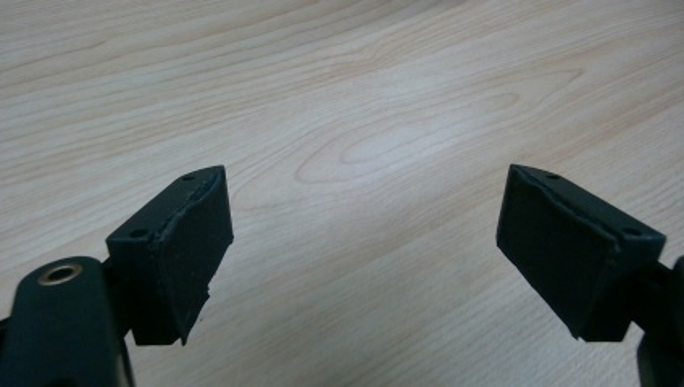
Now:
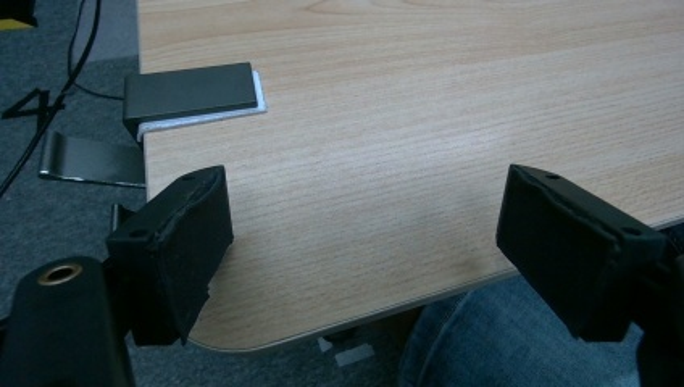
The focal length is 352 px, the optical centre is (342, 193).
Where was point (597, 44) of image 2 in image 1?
[456, 217]
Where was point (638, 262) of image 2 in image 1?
on the gripper
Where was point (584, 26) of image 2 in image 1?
[441, 193]
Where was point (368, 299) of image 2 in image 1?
moved
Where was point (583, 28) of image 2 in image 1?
[439, 196]
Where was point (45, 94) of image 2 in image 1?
out of view
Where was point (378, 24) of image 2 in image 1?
hidden
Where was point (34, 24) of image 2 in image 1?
out of view
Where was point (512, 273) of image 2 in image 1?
moved
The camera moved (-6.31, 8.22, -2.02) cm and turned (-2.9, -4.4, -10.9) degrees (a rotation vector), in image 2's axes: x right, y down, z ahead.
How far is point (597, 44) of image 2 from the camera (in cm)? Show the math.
Match in image 1: (456, 217)
Lens distortion: small
Without the rotation = (456, 217) rotated by (2.9, 4.4, 10.9) degrees = (481, 224)
Shift in y = 224 - 44 = 180 px
Pixels from centre = 224 - 193 = 31 px
Depth = (focal length * move down - pixels from centre * move ahead) / shift = (352 * 8.22 - 31 * (-2.02)) / 180 = (2893.44 - (-62.62)) / 180 = 2956.06 / 180 = 16.4 cm
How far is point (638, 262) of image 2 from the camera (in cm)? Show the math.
Match in image 1: it moves with the camera, so can't triangulate
Depth by eye ~ 6.3 cm
